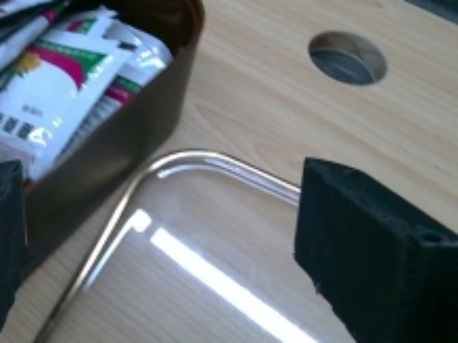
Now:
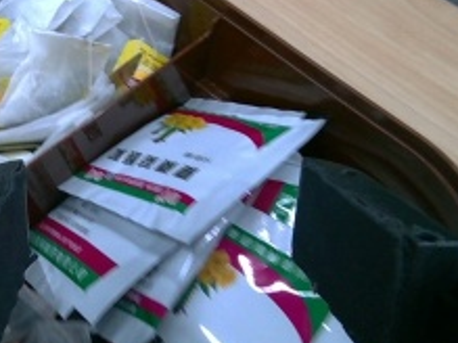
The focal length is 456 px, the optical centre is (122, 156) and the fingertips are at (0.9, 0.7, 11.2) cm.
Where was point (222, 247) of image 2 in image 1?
[34, 50]
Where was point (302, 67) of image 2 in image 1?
out of view
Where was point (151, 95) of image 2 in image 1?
out of view
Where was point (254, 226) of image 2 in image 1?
[58, 38]
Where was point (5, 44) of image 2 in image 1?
out of view
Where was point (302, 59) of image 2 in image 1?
out of view
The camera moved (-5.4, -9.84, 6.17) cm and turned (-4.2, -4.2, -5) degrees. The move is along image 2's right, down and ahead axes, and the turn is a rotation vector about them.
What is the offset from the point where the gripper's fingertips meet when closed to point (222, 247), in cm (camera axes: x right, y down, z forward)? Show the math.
In image 1: (34, 50)
Lens distortion: small
Corrected for the turn = (34, 50) rotated by (4.2, 4.2, 5) degrees = (78, 10)
Shift in y = 10 - 247 = -237 px
Pixels from centre = 10 - 156 = -146 px
Depth = (focal length * move down - pixels from centre * move ahead) / shift = (456 * (-9.84) - (-146) * 6.17) / (-237) = (-4487.04 - (-900.82)) / (-237) = -3586.22 / (-237) = 15.1 cm
Right of the camera = (x - centre x) * depth / focal length = (222 - 122) * 15.1 / 456 = 3.3 cm
Down from the camera = (y - centre y) * depth / focal length = (247 - 156) * 15.1 / 456 = 3.0 cm
Offset = (right, down, depth) - fingertips = (3.3, 3.0, 15.1) - (0.9, 0.7, 11.2) = (2.4, 2.3, 3.9) cm
If I closed now, would that point be between the fingertips? no
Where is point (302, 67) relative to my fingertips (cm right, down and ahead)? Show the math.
In image 1: out of view, so can't triangulate
Depth by eye ≈ 17.0 cm
Right of the camera = (x - centre x) * depth / focal length = (302 - 122) * 17.0 / 456 = 6.7 cm
Down from the camera = (y - centre y) * depth / focal length = (67 - 156) * 17.0 / 456 = -3.3 cm
Offset = (right, down, depth) - fingertips = (6.7, -3.3, 17.0) - (0.9, 0.7, 11.2) = (5.8, -4.0, 5.8) cm
If I closed now, would that point be between the fingertips? no
